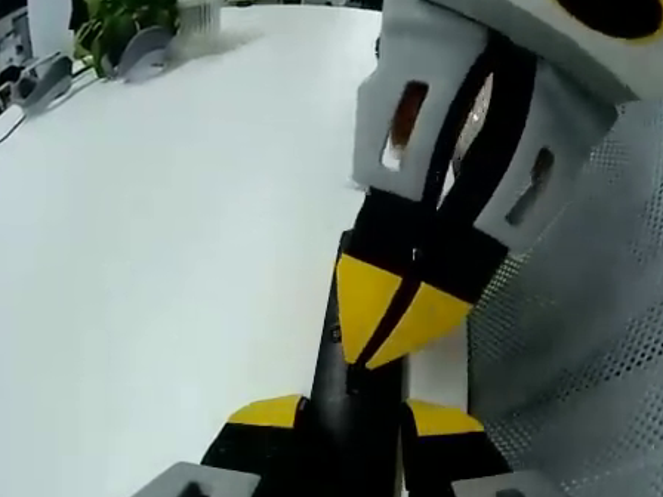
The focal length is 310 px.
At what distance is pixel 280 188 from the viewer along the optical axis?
0.217 metres

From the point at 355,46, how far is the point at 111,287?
1.911ft

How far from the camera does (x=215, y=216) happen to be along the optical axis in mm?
195

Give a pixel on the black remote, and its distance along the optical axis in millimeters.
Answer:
(349,434), 107 millimeters

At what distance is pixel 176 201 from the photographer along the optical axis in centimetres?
20.3

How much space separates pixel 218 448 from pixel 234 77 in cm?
43.1

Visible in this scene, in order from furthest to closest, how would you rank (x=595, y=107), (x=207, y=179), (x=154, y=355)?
1. (x=207, y=179)
2. (x=154, y=355)
3. (x=595, y=107)

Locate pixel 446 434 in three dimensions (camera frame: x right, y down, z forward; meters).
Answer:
(0.029, 0.050, 0.069)

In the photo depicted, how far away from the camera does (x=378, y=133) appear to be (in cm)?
8.3

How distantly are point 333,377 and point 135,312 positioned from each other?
114 mm

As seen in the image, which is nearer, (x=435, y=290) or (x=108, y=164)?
(x=435, y=290)

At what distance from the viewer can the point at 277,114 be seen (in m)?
0.292

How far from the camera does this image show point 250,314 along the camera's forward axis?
0.501 ft

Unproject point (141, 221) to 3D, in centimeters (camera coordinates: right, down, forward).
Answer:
(-13.4, -1.9, 19.0)

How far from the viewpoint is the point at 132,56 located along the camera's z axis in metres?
0.352

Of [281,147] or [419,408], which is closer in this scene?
[419,408]

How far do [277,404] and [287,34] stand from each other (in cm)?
72.4

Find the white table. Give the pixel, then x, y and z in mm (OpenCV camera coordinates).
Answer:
(120,292), at (-125, 25, 153)

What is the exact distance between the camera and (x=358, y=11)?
1029mm
